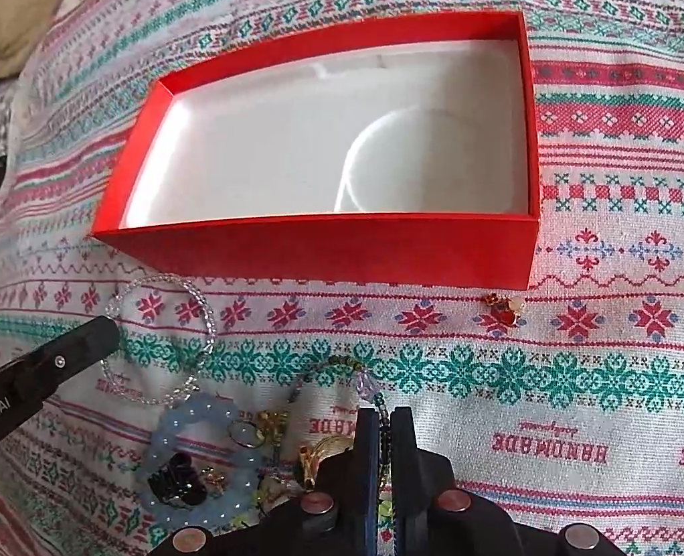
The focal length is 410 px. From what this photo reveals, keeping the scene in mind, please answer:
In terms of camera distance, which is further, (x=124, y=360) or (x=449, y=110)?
(x=124, y=360)

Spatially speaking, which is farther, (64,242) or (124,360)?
(64,242)

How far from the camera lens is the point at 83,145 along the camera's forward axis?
299mm

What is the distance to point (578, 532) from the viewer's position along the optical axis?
0.188ft

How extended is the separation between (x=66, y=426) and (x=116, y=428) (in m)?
0.06

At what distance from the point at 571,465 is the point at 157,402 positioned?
188 mm

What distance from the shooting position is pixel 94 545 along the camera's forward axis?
168 millimetres

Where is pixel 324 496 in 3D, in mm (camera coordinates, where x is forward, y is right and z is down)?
(78, -4, 45)

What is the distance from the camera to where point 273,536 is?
66mm

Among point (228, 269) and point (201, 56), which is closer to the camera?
point (228, 269)

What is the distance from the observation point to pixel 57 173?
0.30 metres

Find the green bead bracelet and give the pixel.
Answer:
[331, 362]

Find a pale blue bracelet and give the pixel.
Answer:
(197,419)

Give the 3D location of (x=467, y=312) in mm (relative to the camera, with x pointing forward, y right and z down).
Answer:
(148, 47, 13)

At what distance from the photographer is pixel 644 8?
6.36 inches

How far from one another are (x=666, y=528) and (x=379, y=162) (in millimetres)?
175

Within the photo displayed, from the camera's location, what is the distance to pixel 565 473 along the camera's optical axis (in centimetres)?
11.3

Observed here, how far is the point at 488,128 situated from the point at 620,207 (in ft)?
0.22

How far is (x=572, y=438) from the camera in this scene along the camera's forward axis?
116mm
